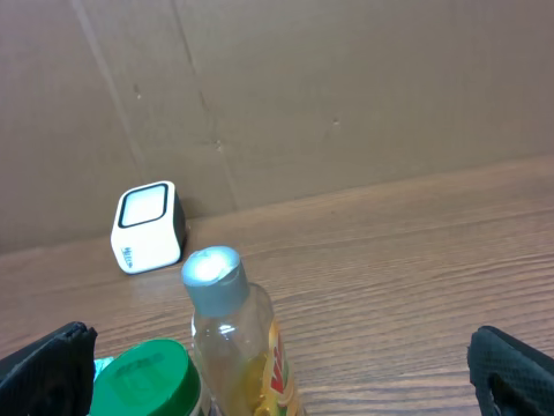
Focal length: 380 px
1. I'm trying to figure out where the green-lidded jar is compared to the tips of the gripper fingers. Can you give me x, y, z in mm? The axes follow the camera: x forward, y right, z up.
[138, -88, -77]
